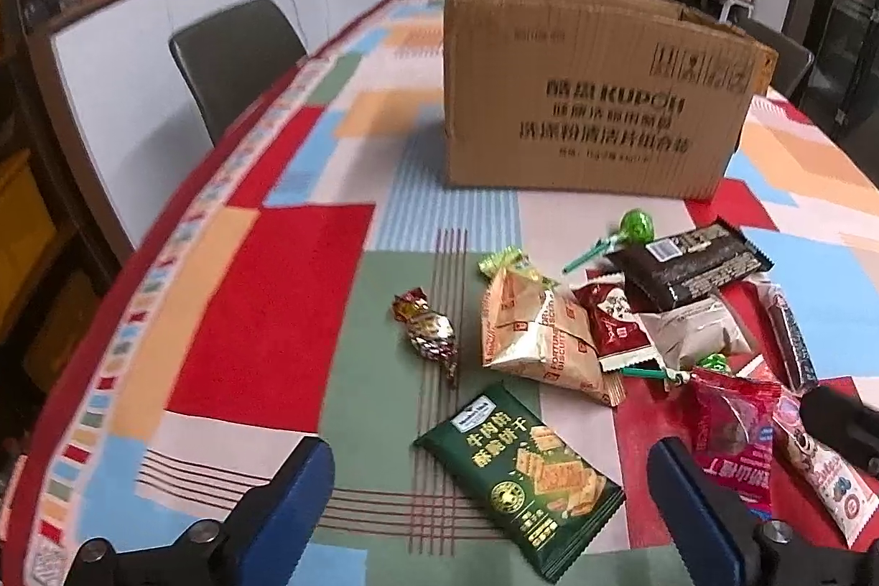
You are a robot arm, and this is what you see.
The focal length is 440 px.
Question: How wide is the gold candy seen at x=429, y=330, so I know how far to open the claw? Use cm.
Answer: 2.4 centimetres

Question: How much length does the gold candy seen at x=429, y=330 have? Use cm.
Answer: 5.3 centimetres

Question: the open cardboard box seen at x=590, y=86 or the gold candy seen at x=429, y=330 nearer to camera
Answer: the gold candy

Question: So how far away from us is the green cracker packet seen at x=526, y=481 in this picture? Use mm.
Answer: 182 millimetres

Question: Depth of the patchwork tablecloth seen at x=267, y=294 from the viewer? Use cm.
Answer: 25.6 centimetres

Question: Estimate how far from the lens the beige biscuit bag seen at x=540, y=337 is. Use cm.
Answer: 19.9 centimetres

